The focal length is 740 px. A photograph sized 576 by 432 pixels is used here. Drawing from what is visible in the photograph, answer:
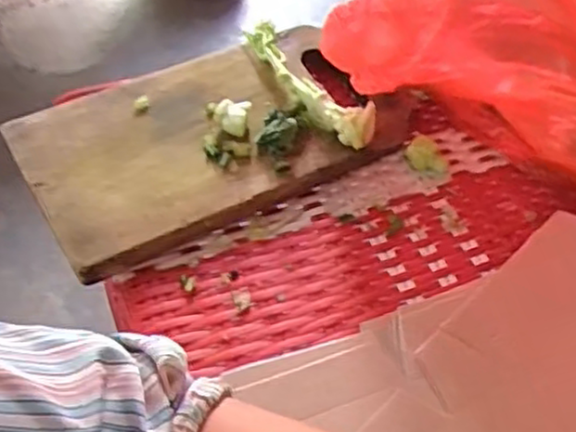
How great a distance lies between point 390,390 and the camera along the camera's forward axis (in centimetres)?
42.2

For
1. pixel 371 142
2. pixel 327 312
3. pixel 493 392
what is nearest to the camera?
pixel 493 392

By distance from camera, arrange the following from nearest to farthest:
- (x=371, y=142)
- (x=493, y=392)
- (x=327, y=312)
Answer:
(x=493, y=392), (x=327, y=312), (x=371, y=142)

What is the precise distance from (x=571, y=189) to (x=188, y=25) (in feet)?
4.375

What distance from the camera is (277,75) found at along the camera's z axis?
0.560m

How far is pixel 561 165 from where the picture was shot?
0.524m

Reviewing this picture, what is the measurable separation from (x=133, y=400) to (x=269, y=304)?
0.603 ft

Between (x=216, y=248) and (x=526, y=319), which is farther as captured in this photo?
(x=216, y=248)

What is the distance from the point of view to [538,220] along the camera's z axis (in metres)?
0.516

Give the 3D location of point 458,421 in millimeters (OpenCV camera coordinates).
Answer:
(96, 116, 417)

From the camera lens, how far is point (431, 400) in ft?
1.382

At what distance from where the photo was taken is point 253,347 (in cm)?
44.8

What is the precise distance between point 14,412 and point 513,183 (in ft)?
1.295

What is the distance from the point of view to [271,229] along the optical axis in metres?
0.506

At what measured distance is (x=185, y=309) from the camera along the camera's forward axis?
18.23 inches

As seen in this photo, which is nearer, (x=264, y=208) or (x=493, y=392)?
(x=493, y=392)

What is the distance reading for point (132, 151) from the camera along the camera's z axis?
0.514 m

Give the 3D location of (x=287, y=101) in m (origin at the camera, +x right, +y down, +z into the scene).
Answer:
(-0.001, -0.085, 0.554)

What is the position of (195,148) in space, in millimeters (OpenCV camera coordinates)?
(-65, -47, 521)

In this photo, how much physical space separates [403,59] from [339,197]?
0.351 ft

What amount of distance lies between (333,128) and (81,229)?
0.187m

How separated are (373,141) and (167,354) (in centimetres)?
27.1

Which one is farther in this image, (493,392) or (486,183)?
(486,183)
